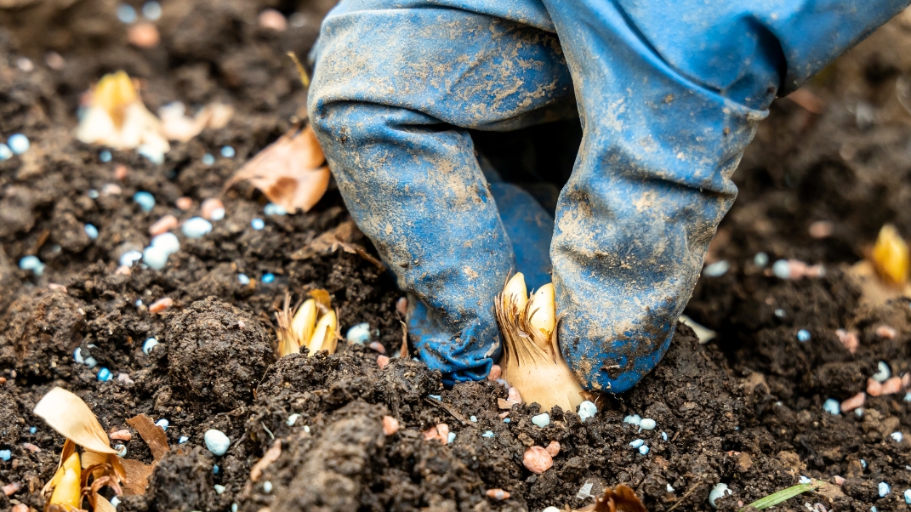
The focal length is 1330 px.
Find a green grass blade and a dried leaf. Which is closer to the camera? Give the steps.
Green grass blade: at (775, 498), depth ≈ 23.4 cm
Dried leaf: at (289, 170), depth ≈ 27.3 cm
Depths: 23.4 < 27.3
Answer: green grass blade
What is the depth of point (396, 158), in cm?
23.7
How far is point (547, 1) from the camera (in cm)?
22.5
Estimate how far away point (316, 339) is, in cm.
24.7
